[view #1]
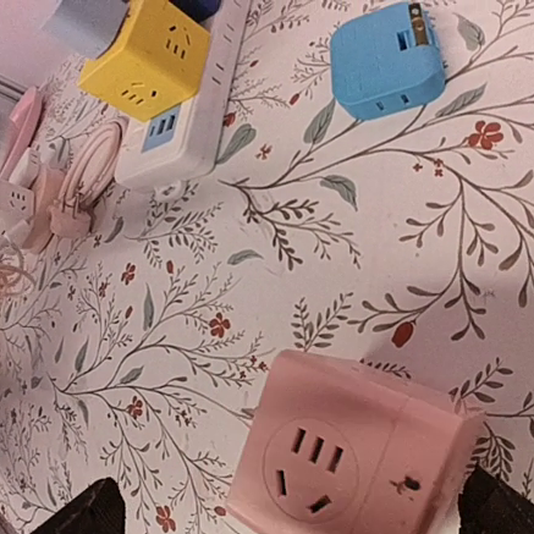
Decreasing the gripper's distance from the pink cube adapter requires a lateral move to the right.
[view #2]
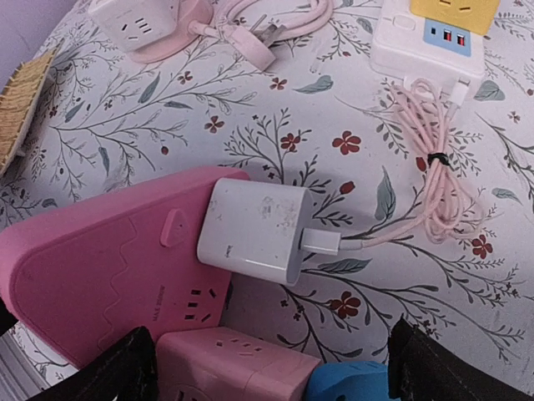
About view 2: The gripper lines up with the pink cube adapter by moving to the left.
